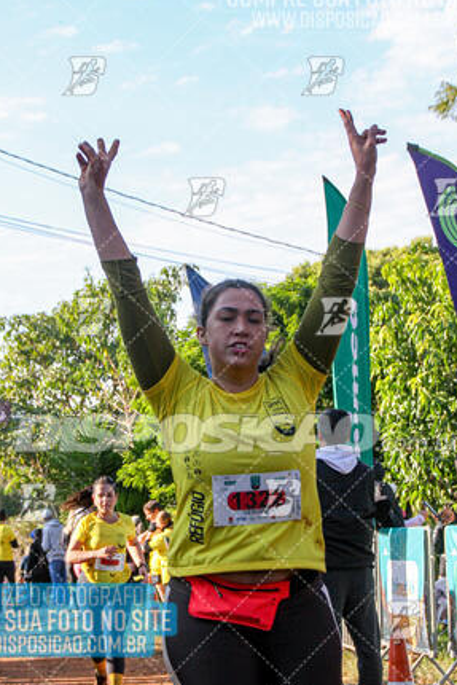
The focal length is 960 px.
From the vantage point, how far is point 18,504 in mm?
51490

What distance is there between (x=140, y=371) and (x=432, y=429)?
1123 centimetres

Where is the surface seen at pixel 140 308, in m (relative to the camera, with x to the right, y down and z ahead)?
(-0.25, -0.10, 2.68)

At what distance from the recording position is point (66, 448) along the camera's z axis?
115ft

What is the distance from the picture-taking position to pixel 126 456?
96.3ft

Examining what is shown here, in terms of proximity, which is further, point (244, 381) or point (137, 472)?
point (137, 472)

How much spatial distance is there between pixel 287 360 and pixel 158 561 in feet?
33.6

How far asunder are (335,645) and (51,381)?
32.1 meters

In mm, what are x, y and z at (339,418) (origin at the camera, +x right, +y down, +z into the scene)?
(694, 472, 6003)

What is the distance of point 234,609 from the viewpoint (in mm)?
2495

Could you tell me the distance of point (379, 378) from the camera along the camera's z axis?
1546 cm

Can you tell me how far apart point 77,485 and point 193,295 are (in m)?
26.6

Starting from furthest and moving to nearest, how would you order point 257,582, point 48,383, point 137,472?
point 48,383 > point 137,472 > point 257,582

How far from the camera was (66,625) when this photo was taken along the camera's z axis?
15.5m

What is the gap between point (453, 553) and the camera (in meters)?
7.06

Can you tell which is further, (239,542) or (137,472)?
(137,472)

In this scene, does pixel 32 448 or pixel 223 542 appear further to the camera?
pixel 32 448

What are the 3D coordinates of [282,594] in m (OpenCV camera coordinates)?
(0.14, 0.66, 2.53)

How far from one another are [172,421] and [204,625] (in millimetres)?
564

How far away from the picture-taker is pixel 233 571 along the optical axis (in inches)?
98.3

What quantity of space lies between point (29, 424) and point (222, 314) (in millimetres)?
33670

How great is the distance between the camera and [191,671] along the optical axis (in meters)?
2.52

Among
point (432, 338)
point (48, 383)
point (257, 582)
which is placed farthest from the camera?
point (48, 383)
